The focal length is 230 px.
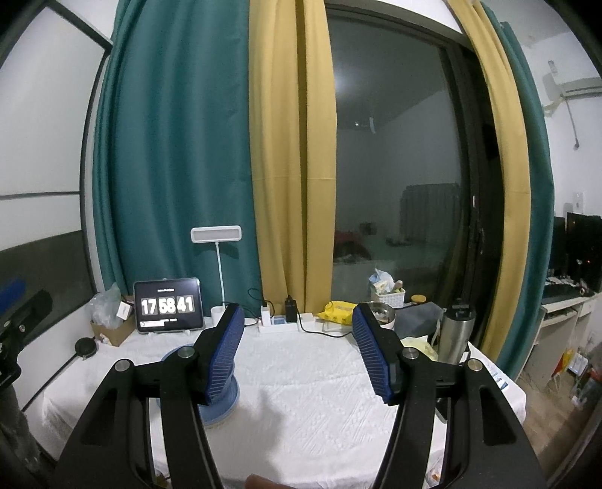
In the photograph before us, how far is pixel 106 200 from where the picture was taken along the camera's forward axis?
0.590 meters

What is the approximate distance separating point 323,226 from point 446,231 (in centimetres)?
81.0

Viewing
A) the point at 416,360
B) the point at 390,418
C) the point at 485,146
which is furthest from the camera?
the point at 485,146

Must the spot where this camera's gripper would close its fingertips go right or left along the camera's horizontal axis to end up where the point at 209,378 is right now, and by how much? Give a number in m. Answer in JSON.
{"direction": "left", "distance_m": 0.031}

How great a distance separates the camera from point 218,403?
36.5cm

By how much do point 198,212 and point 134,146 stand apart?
35.5cm

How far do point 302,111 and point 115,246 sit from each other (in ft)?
2.663

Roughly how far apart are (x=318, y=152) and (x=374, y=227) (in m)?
0.441

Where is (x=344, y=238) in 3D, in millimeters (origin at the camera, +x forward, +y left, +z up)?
(914, -187, 27)

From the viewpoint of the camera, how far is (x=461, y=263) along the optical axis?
40.17 inches

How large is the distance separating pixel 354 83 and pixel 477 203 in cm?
80.9

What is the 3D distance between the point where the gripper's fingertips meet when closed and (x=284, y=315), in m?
0.679

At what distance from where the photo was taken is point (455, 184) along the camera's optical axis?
101.6cm

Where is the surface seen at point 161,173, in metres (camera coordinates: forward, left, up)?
(0.664, 0.467, 0.246)

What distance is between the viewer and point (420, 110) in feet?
2.902

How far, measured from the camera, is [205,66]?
58.0 cm

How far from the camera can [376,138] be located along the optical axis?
85.3 centimetres

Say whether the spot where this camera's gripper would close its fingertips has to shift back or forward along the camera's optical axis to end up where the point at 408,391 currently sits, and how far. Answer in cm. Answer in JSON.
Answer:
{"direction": "back", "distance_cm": 7.4}

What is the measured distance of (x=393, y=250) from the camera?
3.249 feet

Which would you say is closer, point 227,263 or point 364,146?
point 227,263

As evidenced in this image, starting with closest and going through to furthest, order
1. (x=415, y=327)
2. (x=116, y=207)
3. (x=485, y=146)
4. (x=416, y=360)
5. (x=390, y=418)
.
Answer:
(x=416, y=360) → (x=390, y=418) → (x=415, y=327) → (x=116, y=207) → (x=485, y=146)

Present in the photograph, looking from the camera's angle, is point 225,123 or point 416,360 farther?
point 225,123

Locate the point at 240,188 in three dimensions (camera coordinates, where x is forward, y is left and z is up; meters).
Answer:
(0.731, 0.189, 0.188)

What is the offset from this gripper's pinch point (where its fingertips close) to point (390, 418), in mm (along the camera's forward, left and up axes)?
(188, -173, -287)

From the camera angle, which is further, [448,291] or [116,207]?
[448,291]

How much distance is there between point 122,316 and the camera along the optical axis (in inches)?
21.12

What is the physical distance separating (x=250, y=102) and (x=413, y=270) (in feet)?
3.371
